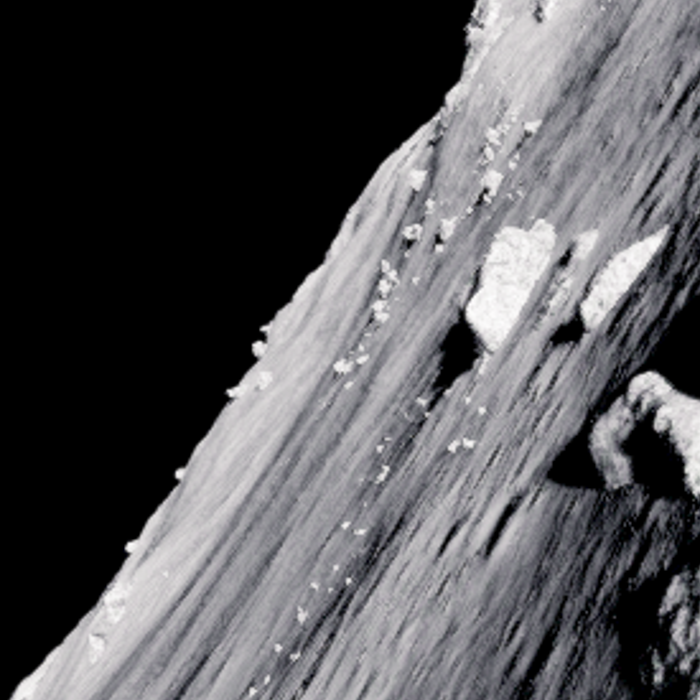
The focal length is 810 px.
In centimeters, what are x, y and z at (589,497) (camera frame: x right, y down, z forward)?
(419, 251, 1387)

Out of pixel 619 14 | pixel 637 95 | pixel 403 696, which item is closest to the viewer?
pixel 403 696

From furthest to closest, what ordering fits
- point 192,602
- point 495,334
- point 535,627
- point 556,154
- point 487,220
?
1. point 192,602
2. point 487,220
3. point 556,154
4. point 495,334
5. point 535,627

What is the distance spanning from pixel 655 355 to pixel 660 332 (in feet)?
2.36

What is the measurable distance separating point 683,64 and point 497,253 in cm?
1116

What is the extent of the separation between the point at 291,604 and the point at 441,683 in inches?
758

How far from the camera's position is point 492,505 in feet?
62.2

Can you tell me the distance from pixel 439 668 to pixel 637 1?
2191 inches

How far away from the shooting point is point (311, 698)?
23.0 m

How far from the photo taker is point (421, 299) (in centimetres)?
6544

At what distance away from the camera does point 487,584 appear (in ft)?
53.5

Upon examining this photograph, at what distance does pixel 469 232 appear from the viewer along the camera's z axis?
209 feet

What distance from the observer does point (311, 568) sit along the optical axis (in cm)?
3492

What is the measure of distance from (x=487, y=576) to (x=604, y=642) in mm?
6147

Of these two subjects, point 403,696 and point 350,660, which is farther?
point 350,660

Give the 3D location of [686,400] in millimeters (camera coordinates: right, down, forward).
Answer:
(5081, 768, 11673)

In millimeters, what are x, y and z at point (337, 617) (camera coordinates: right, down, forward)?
(-50, 7767, 25970)

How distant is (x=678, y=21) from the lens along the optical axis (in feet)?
118

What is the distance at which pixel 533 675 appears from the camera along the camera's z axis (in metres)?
12.1

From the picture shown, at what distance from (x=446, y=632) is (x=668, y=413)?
7508 mm

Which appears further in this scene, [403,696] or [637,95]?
[637,95]

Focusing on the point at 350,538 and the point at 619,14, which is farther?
the point at 619,14

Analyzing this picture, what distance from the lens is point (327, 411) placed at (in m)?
75.6
